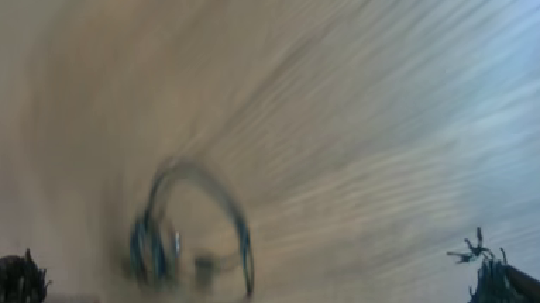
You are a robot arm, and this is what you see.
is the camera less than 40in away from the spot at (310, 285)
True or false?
true
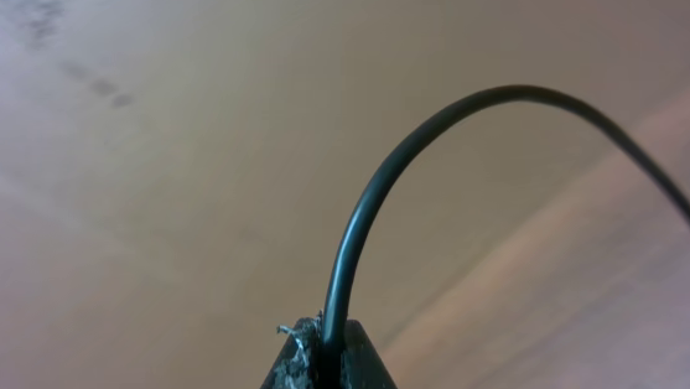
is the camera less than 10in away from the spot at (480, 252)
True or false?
false
